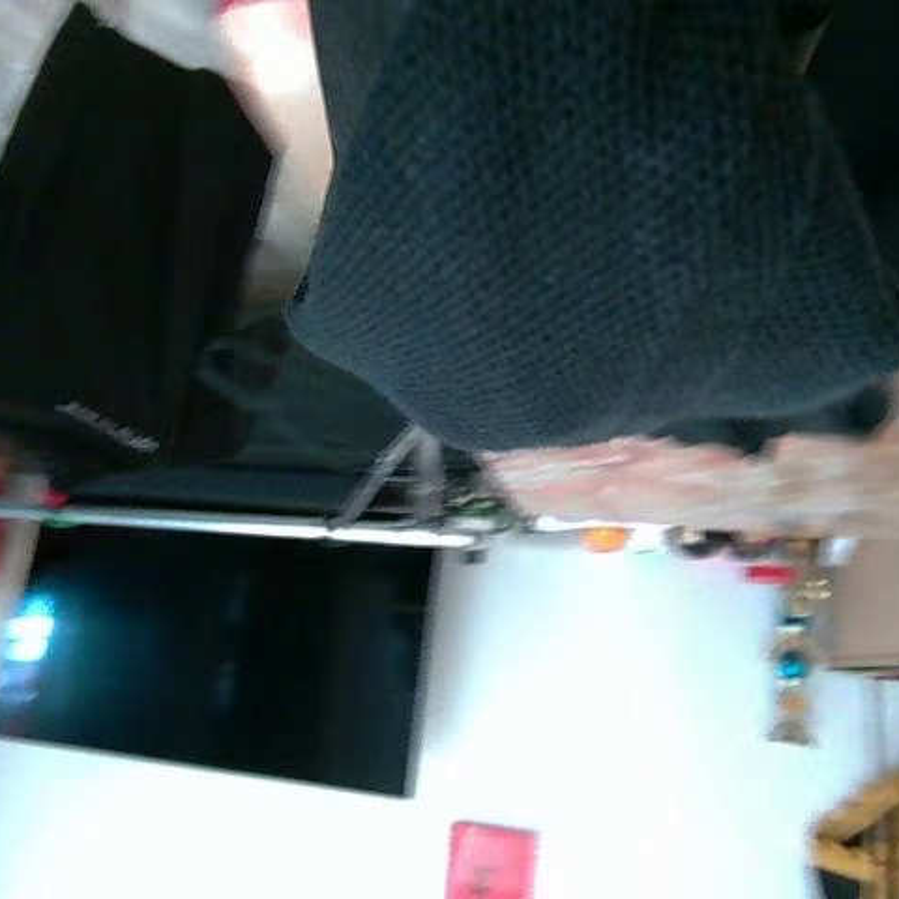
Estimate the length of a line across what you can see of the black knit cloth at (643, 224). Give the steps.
True size ≈ 6.2 cm
Edges: (323, 224), (866, 224)
Size in pixels = 866 - 323 = 543 px
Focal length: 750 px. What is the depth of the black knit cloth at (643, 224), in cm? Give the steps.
Distance = focal length × true size / size in pixels = 750 × 6.2 / 543 = 8.6 cm
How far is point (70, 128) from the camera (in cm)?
96.4
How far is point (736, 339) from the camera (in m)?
0.091
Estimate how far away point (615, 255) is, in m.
0.081
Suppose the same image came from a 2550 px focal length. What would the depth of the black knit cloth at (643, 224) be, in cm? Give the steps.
Distance = focal length × true size / size in pixels = 2550 × 6.2 / 543 = 29.1 cm
